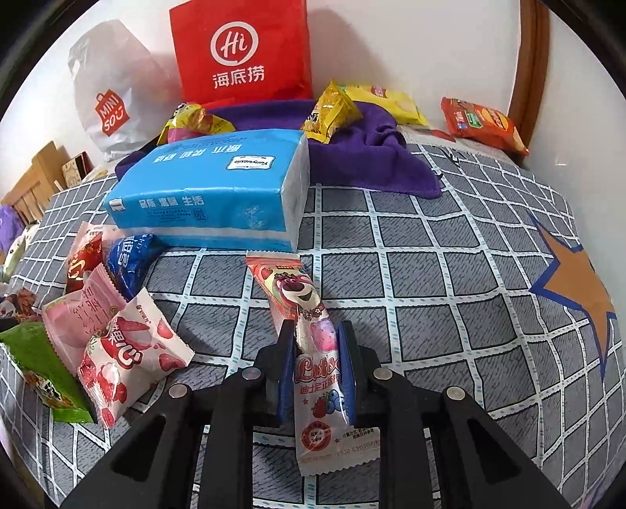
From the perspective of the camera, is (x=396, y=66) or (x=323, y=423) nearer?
(x=323, y=423)

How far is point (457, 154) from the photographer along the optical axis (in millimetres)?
252

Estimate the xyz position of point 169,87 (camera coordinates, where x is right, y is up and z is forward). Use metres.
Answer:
(-0.285, 0.345, 0.300)

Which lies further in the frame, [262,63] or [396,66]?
[396,66]

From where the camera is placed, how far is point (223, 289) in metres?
0.142

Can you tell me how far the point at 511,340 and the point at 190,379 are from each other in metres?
0.186

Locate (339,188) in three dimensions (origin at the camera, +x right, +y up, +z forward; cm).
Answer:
(1.9, 6.9, 20.6)

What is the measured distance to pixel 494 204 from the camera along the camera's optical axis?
7.69 inches

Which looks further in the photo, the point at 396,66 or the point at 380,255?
the point at 396,66

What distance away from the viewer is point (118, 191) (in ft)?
0.428

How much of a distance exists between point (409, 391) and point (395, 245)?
111 millimetres

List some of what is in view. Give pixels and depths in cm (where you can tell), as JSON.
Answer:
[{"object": "blue tissue pack", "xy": [212, 195], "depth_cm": 12.1}, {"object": "purple cloth", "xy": [375, 156], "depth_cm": 18.2}, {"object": "red paper bag", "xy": [238, 51]}, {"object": "white plastic bag", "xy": [109, 102]}, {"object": "orange packet", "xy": [482, 123], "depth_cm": 31.1}]

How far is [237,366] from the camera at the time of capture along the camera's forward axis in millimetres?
111

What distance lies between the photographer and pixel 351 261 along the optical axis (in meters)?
0.153

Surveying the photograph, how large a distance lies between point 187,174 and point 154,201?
0.029 meters

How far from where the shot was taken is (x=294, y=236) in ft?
0.507

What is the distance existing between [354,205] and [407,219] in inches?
1.72

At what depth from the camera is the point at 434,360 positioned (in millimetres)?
110
